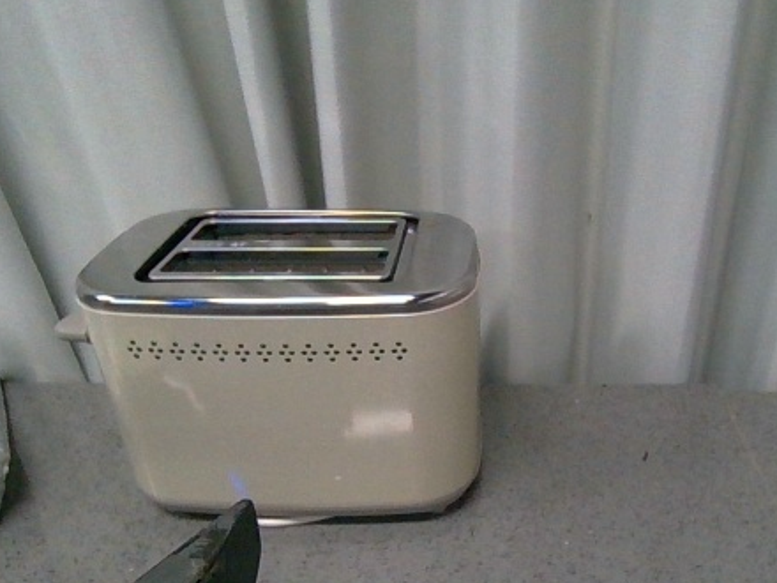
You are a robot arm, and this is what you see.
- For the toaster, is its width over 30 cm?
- No.
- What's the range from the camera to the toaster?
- Around 41.9 cm.
